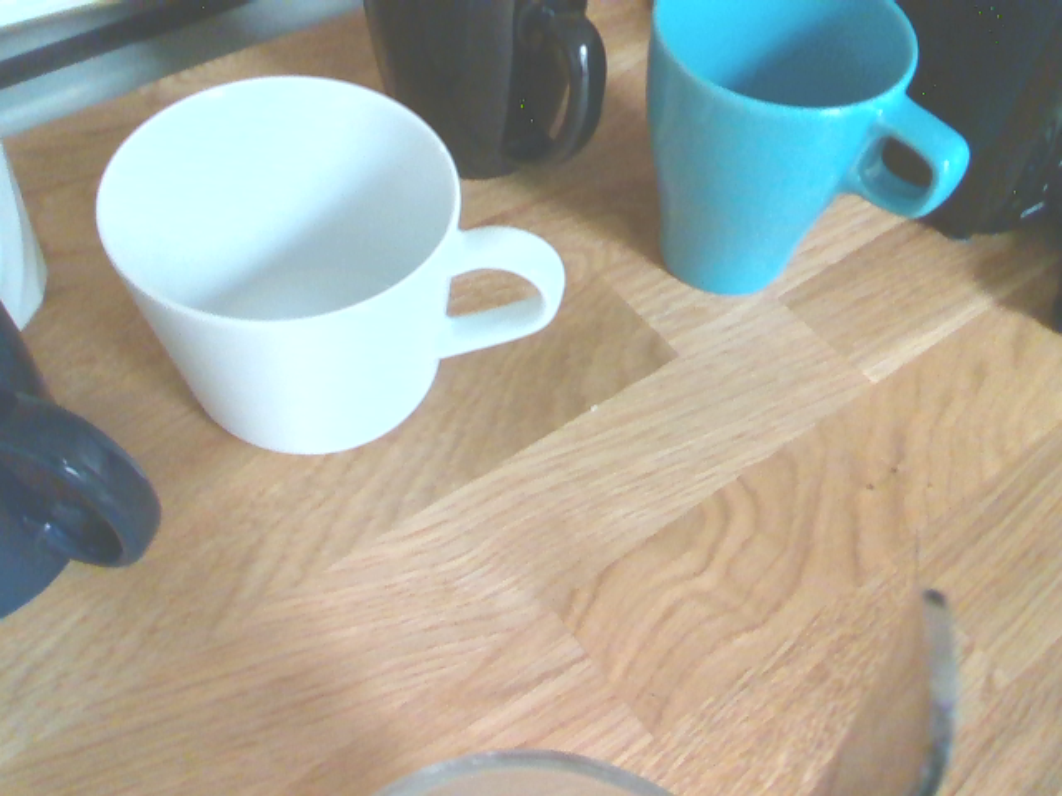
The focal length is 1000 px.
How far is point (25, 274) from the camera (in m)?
0.34
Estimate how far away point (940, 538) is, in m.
0.33
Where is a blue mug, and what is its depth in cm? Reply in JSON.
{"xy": [784, 145], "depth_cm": 30.7}
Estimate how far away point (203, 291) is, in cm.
34.0
